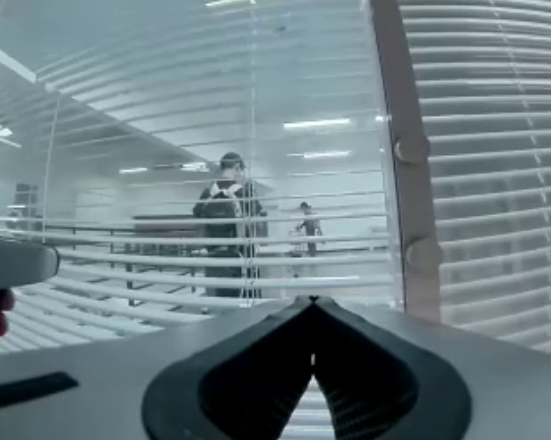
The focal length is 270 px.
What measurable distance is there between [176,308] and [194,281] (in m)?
0.041

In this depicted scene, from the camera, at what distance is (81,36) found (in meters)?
0.360

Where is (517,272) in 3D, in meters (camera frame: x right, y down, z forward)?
(0.224, 0.061, 0.201)

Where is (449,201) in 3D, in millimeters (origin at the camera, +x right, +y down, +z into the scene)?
(157, -12, 215)

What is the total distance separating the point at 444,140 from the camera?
0.703 ft

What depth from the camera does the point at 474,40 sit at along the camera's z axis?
0.652ft

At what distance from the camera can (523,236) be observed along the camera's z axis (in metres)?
0.199

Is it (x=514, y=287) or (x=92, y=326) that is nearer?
(x=514, y=287)

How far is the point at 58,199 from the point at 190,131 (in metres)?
0.248

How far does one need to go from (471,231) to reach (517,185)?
6.9 cm

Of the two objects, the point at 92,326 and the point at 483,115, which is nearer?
the point at 483,115

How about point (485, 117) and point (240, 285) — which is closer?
point (485, 117)

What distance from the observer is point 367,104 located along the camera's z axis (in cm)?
25.3

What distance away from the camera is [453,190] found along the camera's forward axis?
0.214 meters

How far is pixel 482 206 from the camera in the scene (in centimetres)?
20.9

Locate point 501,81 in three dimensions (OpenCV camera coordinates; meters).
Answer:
(0.233, -0.133, 0.196)

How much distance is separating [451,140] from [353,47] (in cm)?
15.1

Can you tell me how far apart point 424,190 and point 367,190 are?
0.187ft

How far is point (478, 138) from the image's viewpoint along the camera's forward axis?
20.6 cm

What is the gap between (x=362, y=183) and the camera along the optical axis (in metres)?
0.259

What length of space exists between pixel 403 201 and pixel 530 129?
0.160m
